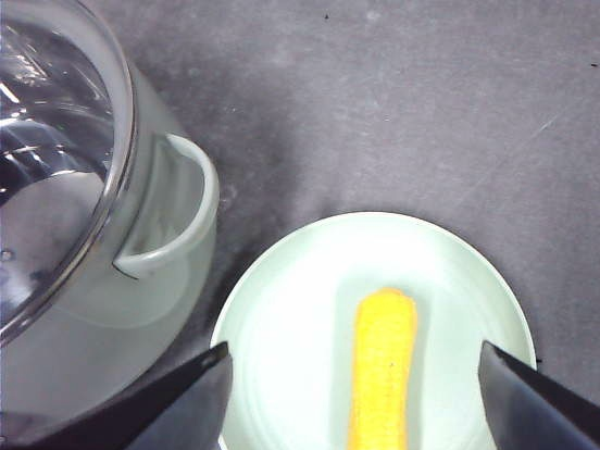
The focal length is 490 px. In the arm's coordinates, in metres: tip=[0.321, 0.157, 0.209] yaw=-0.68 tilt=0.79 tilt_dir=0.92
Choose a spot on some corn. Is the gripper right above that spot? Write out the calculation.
Corn: at (380, 380)
Spot straight below the gripper: (361, 418)
Offset right in the image ≈ 0.011 m
Offset up in the image ≈ 0.021 m
Image right, in the arm's axes = (cos(yaw), sin(yaw)) = (cos(-0.68), sin(-0.68)) = (0.778, -0.629)
Image up, in the arm's axes = (-sin(yaw), cos(yaw)) = (0.629, 0.778)
Move = offset right * image right + offset up * image up = 0.011 * (0.778, -0.629) + 0.021 * (0.629, 0.778) = (0.022, 0.009) m
Target = tip + move = (0.321, 0.157) + (0.022, 0.009) = (0.343, 0.166) m
Length of the move = sqrt(0.022^2 + 0.009^2) = 0.024 m
Lined up (within 0.02 m)? 0.024 >= 0.02, so no
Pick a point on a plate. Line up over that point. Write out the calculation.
Plate: at (284, 349)
Spot straight below the gripper: (361, 418)
Offset right in the image ≈ -0.052 m
Offset up in the image ≈ 0.047 m
Image right, in the arm's axes = (cos(yaw), sin(yaw)) = (cos(-0.68), sin(-0.68)) = (0.778, -0.629)
Image up, in the arm's axes = (-sin(yaw), cos(yaw)) = (0.629, 0.778)
Move = offset right * image right + offset up * image up = -0.052 * (0.778, -0.629) + 0.047 * (0.629, 0.778) = (-0.011, 0.069) m
Target = tip + move = (0.321, 0.157) + (-0.011, 0.069) = (0.310, 0.226) m
Length of the move = sqrt((-0.011)^2 + 0.069^2) = 0.070 m
Lined up before moving (within 0.02 m)? 0.070 >= 0.02, so no
